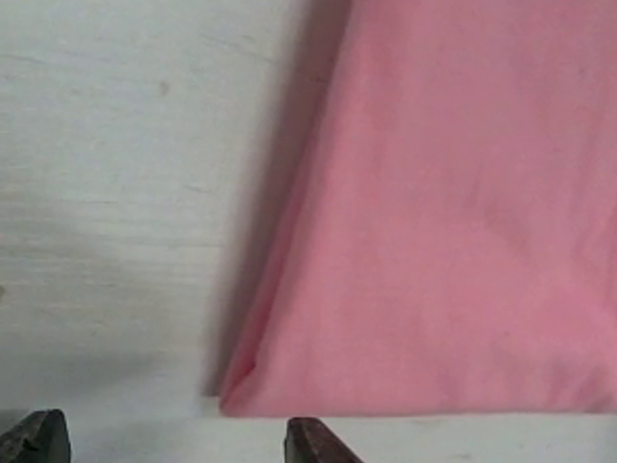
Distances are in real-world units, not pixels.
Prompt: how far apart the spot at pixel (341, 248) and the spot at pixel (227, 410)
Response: around 4.2cm

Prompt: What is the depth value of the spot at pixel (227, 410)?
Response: around 17.0cm

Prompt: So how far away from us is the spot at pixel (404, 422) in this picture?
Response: around 21.6cm

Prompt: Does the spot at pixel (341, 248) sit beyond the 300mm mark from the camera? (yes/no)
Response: no

